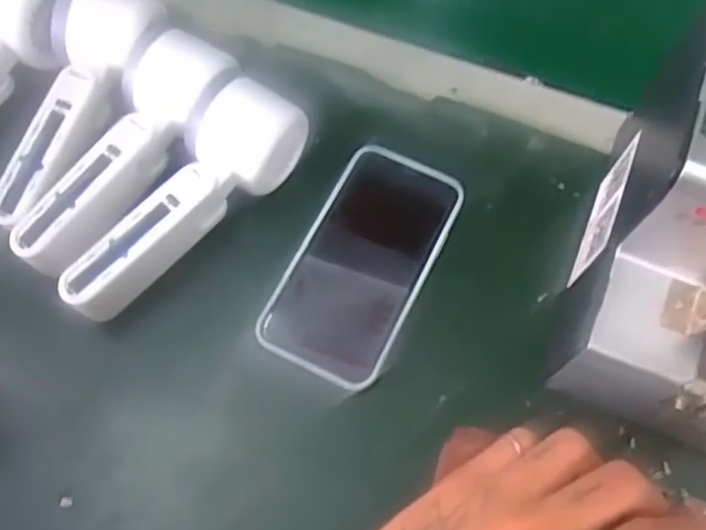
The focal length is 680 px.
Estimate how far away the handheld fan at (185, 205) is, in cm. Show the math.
Edge pixels: (282, 98), (90, 319)
Real size parallel to the image plane: about 16.5 cm
Apparent size = sqrt((282 - 90)^2 + (319 - 98)^2) = 293 px
Depth = focal length * real size / apparent size = 680 * 16.5 / 293 = 38.3 cm
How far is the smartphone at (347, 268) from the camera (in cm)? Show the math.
Edge pixels: (412, 159), (306, 369)
Real size parallel to the image plane: about 13.8 cm
Apparent size = sqrt((412 - 306)^2 + (369 - 159)^2) = 235 px
Depth = focal length * real size / apparent size = 680 * 13.8 / 235 = 39.9 cm
